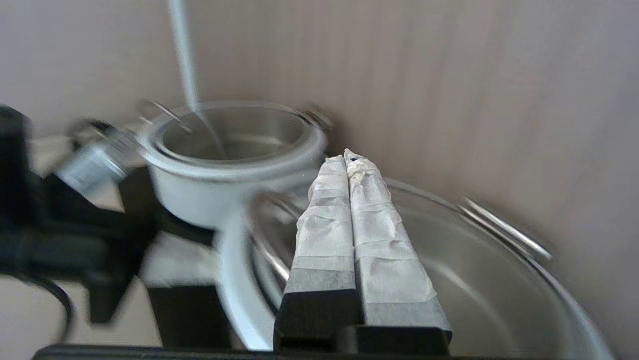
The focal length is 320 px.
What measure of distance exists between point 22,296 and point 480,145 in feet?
2.199

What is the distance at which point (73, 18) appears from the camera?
72.3 centimetres

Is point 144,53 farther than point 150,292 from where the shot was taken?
Yes

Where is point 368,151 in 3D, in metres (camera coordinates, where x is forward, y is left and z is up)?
(0.658, -0.095, 0.060)

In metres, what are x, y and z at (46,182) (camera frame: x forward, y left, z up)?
(0.234, 0.204, -0.002)

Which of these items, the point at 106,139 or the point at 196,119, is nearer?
the point at 106,139

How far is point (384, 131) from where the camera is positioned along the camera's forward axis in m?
0.611

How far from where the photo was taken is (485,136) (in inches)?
17.49

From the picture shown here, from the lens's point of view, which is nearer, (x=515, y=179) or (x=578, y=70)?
(x=578, y=70)

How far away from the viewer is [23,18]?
26.79 inches

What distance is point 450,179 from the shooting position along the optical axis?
51.0 cm

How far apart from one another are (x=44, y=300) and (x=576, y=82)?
2.336 feet

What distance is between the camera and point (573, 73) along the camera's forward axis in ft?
1.133

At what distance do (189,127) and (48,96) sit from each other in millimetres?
406

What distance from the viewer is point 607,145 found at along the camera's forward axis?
0.335 meters

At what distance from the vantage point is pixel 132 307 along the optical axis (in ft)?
1.401

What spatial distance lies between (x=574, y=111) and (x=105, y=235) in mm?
476

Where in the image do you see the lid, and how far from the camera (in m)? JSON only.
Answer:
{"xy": [499, 300], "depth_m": 0.386}
